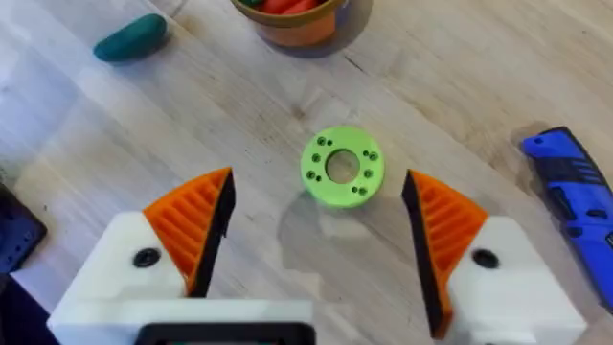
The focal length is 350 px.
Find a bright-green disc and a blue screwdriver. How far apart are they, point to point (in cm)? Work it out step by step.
Bright-green disc: pixel (343, 165), depth ≈ 38.9 cm
Blue screwdriver: pixel (567, 180), depth ≈ 33.7 cm
Difference in the image plane ≈ 21.2 cm
Depth difference = 38.9 − 33.7 = 5.2 cm
Straight-line distance = √(difference in the image plane² + depth difference²) = √(21.2² + 5.2²) = 21.8 cm
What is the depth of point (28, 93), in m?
0.444
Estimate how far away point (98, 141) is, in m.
0.427
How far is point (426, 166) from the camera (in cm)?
38.4
